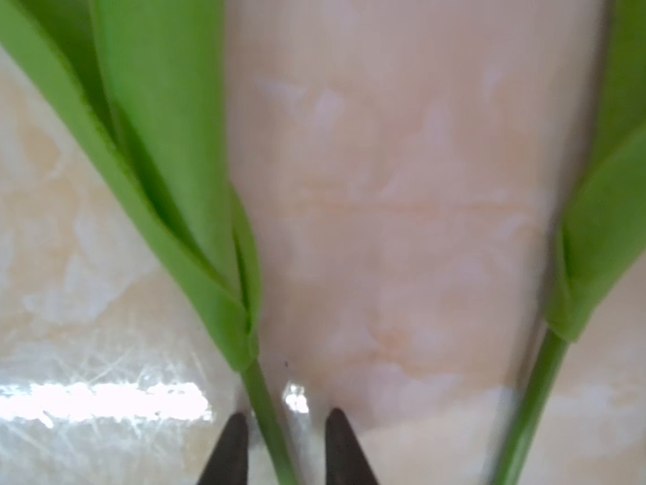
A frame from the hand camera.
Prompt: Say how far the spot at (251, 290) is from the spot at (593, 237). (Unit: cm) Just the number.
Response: 6.9

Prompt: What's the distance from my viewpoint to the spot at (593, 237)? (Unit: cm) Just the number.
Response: 8.2

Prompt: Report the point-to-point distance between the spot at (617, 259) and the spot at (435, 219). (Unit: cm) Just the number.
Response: 3.5

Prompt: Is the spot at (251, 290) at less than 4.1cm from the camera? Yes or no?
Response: No

